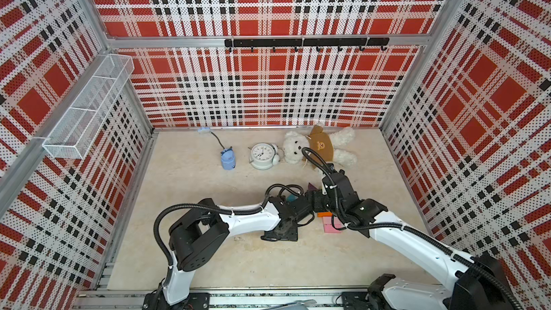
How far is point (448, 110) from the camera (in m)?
0.865
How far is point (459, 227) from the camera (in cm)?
82.2
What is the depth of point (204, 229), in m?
0.532
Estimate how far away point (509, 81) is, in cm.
64.9
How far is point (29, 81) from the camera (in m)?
0.618
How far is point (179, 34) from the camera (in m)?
0.905
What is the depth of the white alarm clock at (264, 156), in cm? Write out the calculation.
Endpoints: (249, 156), (279, 156)
Real size ≈ 13.0 cm
Size in pixels = 279 − 249 = 30 px
Focal length ≈ 250 px
Distance from the camera = focal length × real size / size in pixels = 250 × 13.0 / 30 = 108.3 cm
